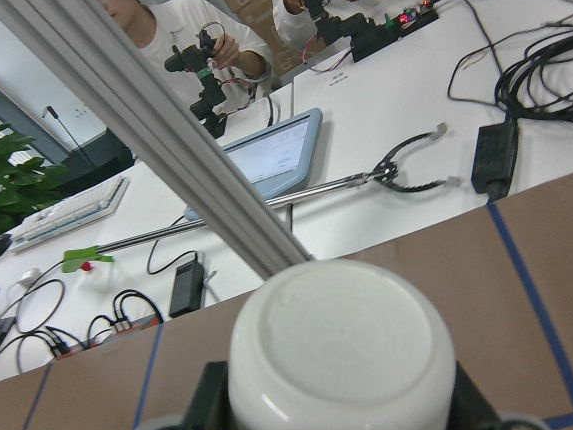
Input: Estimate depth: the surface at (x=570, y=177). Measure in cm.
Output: About 49 cm.
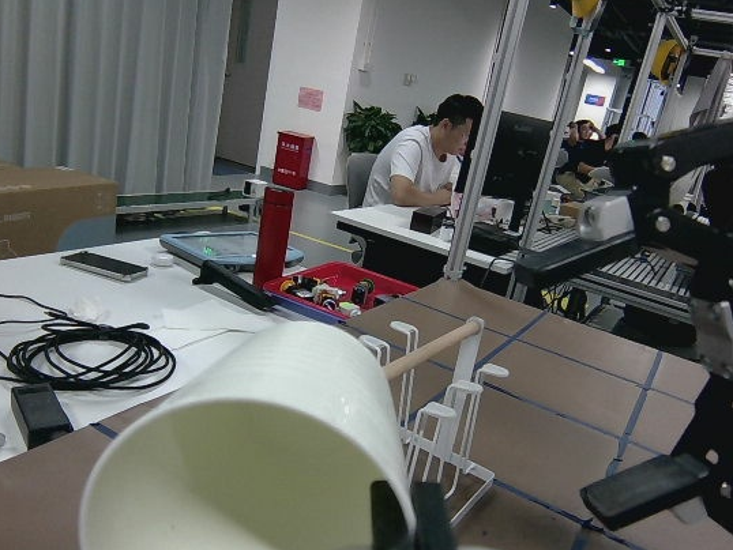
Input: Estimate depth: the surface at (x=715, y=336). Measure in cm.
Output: About 21 cm.
